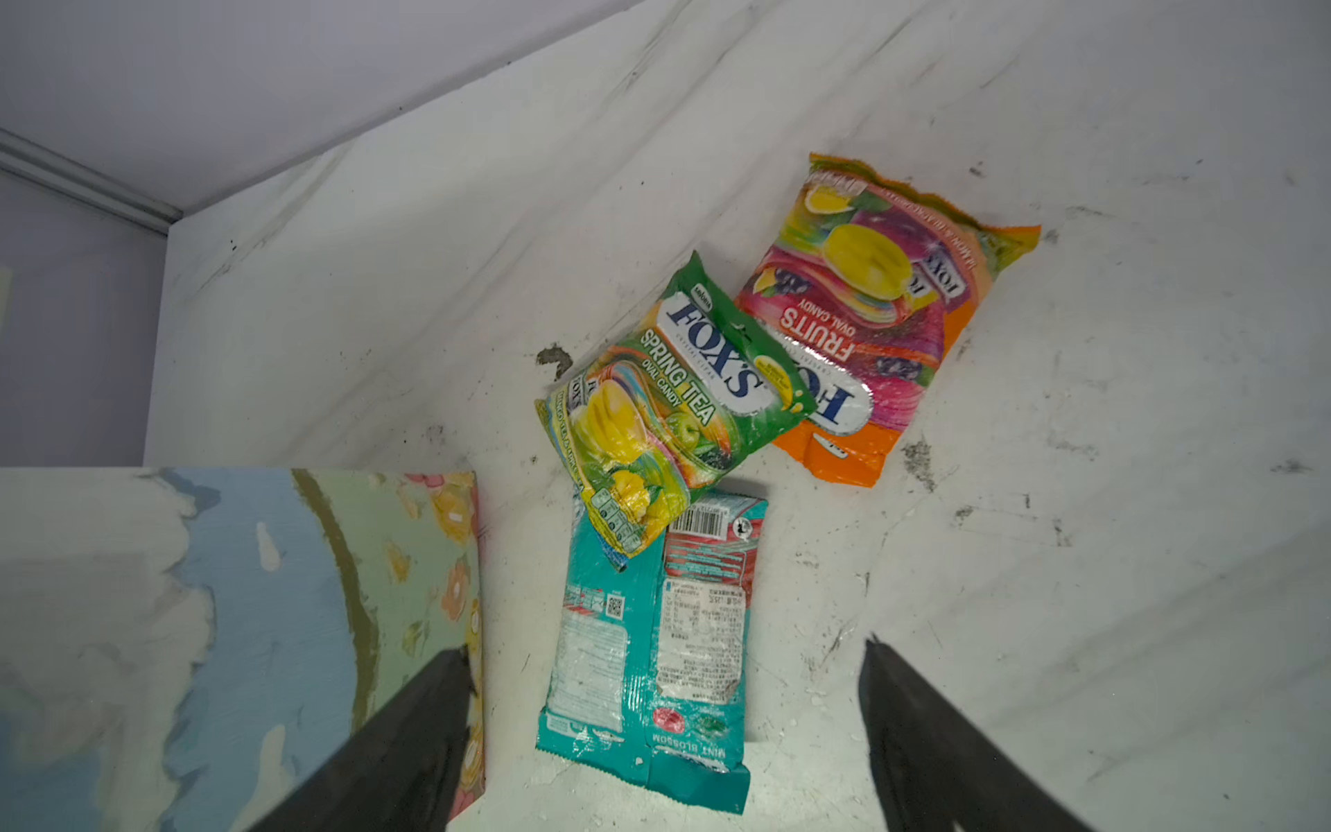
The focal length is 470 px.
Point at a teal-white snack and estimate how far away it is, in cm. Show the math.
Location: (645, 703)
Edge pixels: (561, 626), (743, 655)
Span in the image = sqrt((743 - 561)^2 + (655 - 626)^2) = 184 px
True span ≈ 11.4 cm
Depth = focal length * true span / span in the image = 470 * 11.4 / 184 = 29.1 cm
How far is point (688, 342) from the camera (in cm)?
29.0
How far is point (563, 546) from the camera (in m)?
0.335
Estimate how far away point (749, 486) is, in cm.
29.9
